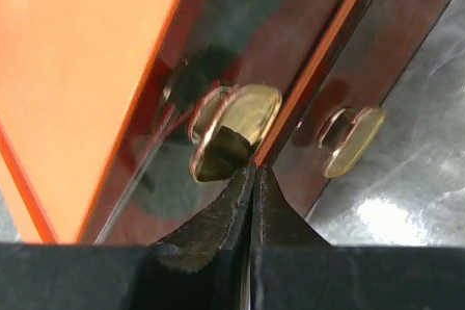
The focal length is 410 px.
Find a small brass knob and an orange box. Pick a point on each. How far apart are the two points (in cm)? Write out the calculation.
Small brass knob: at (347, 134), depth ≈ 17.8 cm
Orange box: at (145, 33), depth ≈ 11.2 cm
Offset across the image ≈ 7.4 cm
Depth offset = 17.8 − 11.2 = 6.6 cm
Distance = √(offset across the image² + depth offset²) = √(7.4² + 6.6²) = 9.9 cm
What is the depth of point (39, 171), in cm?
15.2
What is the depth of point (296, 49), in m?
0.15
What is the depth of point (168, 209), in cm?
15.4
